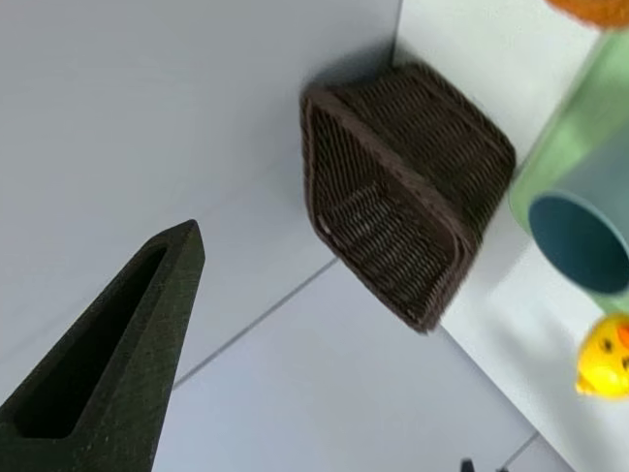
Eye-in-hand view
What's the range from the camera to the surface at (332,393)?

The surface at (332,393) sits about 913 millimeters away.

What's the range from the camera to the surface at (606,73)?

The surface at (606,73) sits about 381 millimeters away.

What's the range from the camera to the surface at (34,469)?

The surface at (34,469) sits about 70 millimeters away.

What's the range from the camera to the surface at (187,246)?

The surface at (187,246) sits about 114 millimeters away.

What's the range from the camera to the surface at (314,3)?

The surface at (314,3) sits about 451 millimeters away.

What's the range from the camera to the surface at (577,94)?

The surface at (577,94) sits about 413 millimeters away.

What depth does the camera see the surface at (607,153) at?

Depth: 321 millimeters.

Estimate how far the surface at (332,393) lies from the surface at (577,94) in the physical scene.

Just about 616 millimeters.

